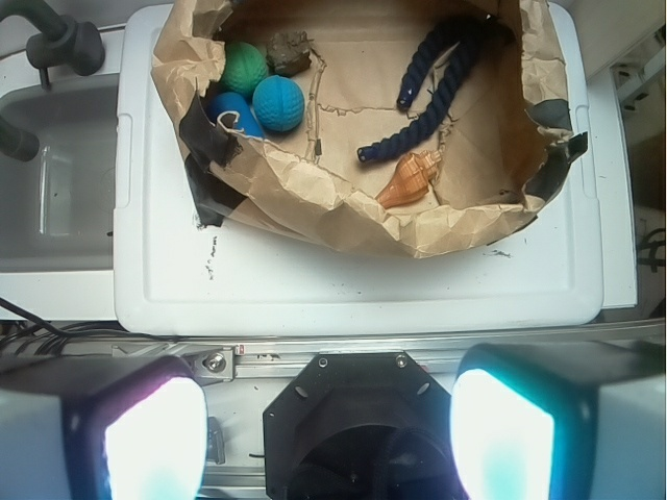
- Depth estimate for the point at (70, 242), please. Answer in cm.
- Depth: 29.3 centimeters.
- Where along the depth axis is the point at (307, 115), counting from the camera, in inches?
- I'd say 11.1 inches.
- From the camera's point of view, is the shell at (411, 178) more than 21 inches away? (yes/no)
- No.
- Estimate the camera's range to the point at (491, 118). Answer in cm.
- The camera is 27.3 centimeters from the point at (491, 118).
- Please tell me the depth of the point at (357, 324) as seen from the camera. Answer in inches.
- Its depth is about 10.3 inches.
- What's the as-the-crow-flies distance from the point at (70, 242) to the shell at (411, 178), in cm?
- ~29.5 centimeters
